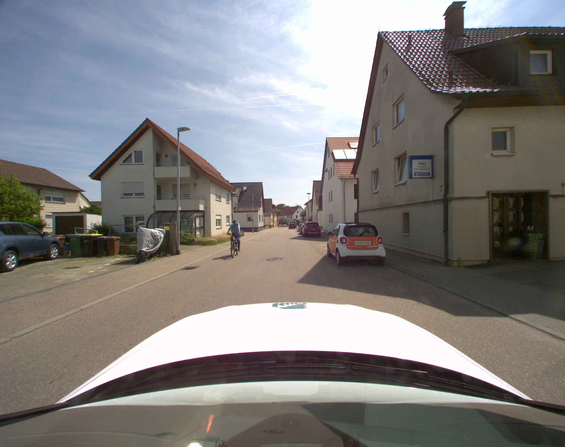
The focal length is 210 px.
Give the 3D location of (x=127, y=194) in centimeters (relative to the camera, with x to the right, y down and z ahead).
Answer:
(-1510, -262, 2007)

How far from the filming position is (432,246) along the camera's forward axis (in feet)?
24.6

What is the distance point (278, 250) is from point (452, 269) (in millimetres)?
7536

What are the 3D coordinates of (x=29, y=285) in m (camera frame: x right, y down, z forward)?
(-6.63, 1.61, 5.45)

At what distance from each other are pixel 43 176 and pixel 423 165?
37148 millimetres

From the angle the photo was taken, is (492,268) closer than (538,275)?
No

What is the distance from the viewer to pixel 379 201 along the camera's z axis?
39.2 ft

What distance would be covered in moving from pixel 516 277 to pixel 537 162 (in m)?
3.97

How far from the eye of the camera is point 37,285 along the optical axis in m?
5.44

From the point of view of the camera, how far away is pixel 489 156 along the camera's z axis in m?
6.55

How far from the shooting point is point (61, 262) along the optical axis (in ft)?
28.2

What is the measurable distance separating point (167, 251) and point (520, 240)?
14064 millimetres

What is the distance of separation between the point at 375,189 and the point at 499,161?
6.61 metres

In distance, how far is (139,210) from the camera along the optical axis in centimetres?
1746

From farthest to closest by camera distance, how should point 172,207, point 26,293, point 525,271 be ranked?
point 172,207 > point 525,271 > point 26,293

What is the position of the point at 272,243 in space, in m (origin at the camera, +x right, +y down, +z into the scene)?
(-1.07, 1.59, 16.20)

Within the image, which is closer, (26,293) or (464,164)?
(26,293)

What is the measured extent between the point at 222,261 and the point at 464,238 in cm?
858

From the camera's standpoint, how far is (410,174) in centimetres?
741

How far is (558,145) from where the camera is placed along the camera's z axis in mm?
6519

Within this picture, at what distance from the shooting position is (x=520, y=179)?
655cm

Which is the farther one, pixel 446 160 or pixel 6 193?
pixel 6 193

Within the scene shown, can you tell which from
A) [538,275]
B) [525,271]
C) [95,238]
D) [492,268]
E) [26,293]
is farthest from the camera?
[95,238]
